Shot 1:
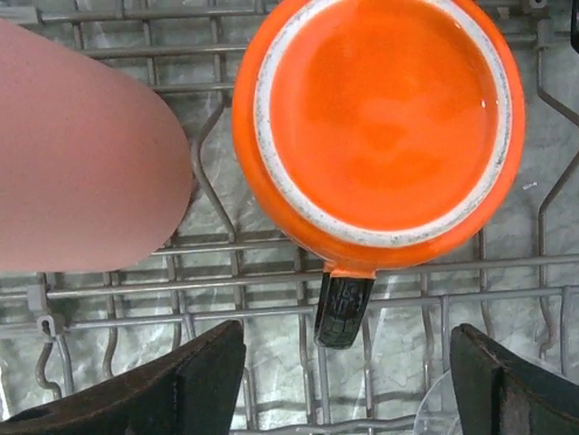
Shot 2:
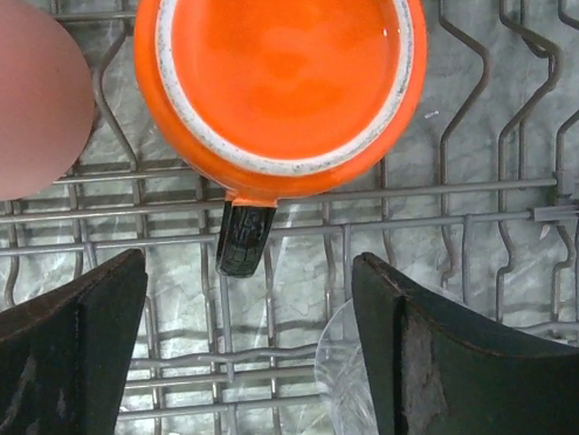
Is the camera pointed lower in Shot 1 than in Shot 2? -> no
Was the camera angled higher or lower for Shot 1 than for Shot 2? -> higher
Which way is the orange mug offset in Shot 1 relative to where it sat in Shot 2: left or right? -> right
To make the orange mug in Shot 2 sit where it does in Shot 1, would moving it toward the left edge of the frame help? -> no
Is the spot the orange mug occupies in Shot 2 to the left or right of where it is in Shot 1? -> left
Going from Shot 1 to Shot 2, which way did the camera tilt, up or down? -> down
